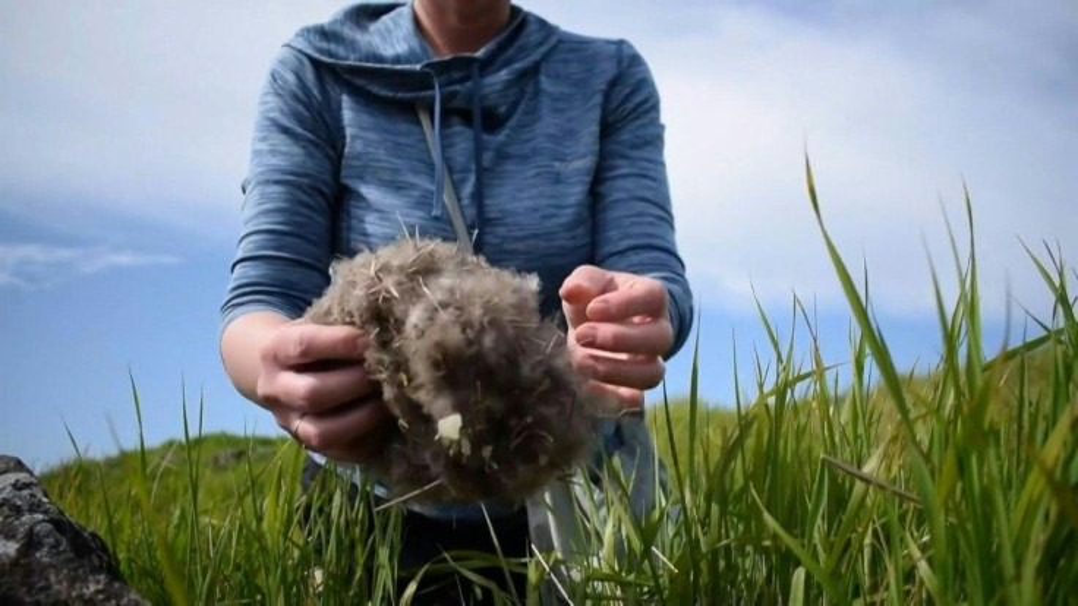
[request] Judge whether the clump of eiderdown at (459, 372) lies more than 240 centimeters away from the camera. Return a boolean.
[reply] false
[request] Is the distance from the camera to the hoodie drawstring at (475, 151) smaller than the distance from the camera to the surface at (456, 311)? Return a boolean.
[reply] false
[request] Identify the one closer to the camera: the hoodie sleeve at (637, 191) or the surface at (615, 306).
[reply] surface at (615, 306)
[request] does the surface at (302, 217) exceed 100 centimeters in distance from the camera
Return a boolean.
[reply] true
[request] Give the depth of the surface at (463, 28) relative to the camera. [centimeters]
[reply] 165
